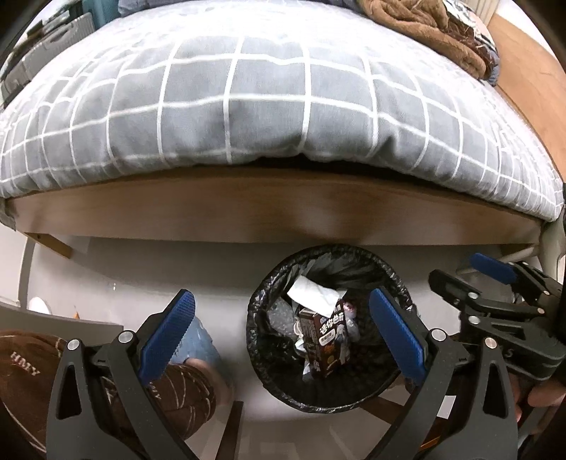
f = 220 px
Question: From this vantage point, how far off is point (379, 138)?
A. 12.5 centimetres
B. 19.9 centimetres
Answer: A

Question: Point (360, 175) and point (307, 115): which is further from the camera?
A. point (360, 175)
B. point (307, 115)
Answer: A

Question: Tell which is farther away: point (158, 234) or point (147, 297).
A. point (147, 297)
B. point (158, 234)
Answer: A

